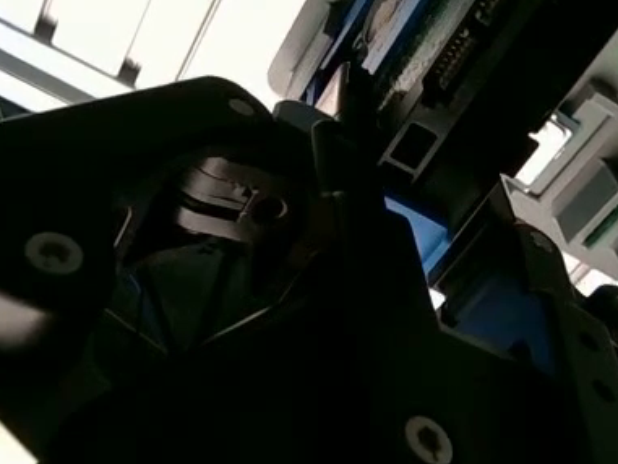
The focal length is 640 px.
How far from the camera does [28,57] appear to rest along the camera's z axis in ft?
0.93

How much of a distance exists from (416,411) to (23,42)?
0.886 ft

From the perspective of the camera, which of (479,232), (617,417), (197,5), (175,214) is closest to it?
(617,417)

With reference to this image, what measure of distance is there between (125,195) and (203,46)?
20.3cm

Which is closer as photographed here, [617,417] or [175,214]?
[617,417]

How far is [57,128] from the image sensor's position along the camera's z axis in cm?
8.8

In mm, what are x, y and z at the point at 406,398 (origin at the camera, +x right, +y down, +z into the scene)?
(10, 18, 70)

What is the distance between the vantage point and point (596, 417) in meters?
0.08

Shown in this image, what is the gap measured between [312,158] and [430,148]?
0.077ft

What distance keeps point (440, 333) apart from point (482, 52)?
2.13 inches

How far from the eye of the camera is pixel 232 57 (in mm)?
275

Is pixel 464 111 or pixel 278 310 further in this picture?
pixel 464 111

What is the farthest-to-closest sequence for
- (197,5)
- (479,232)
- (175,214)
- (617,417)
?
(197,5), (479,232), (175,214), (617,417)

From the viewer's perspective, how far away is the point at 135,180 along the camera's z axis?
8.8 cm

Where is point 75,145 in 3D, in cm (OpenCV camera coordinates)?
(-3.1, -1.2, 8.7)

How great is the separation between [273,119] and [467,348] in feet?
0.17

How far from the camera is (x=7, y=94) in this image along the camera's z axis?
29.5cm

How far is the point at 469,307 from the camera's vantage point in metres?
0.12

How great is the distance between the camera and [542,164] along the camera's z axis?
26.8 centimetres

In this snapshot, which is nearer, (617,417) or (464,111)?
(617,417)

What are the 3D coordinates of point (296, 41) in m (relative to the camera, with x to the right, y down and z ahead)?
(-0.005, -0.079, 0.261)

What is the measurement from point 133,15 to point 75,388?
9.06 inches

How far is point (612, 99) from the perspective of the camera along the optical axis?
0.830ft
